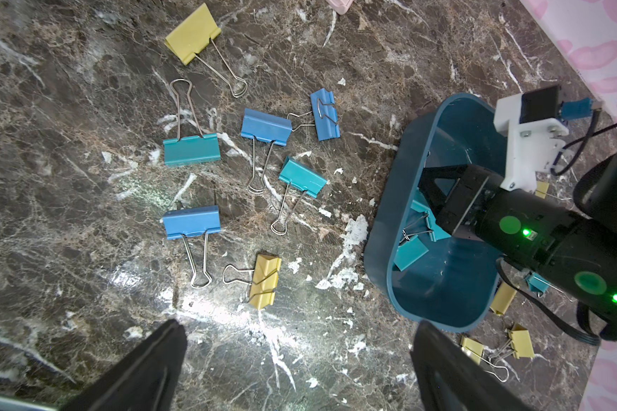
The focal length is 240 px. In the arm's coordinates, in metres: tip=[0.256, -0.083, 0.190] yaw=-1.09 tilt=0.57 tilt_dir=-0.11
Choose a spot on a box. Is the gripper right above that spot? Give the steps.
Box: pixel (377, 251)
Spot straight below the gripper: (242, 245)
Offset right in the image ≈ 0.146 m
Offset up in the image ≈ -0.007 m
Image right, in the arm's axes = (cos(yaw), sin(yaw)) = (cos(-1.09), sin(-1.09)) = (0.462, -0.887)
Image up, in the arm's axes = (-sin(yaw), cos(yaw)) = (0.887, 0.462)
Move = offset right × image right + offset up × image up = 0.146 × (0.462, -0.887) + (-0.007) × (0.887, 0.462) = (0.061, -0.133) m
New position = tip + move = (0.256, -0.083) + (0.061, -0.133) = (0.317, -0.216) m
Length of the move = √(0.061² + (-0.133)²) = 0.146 m
Lined up (within 0.02 m)? 0.146 ≥ 0.02, so no
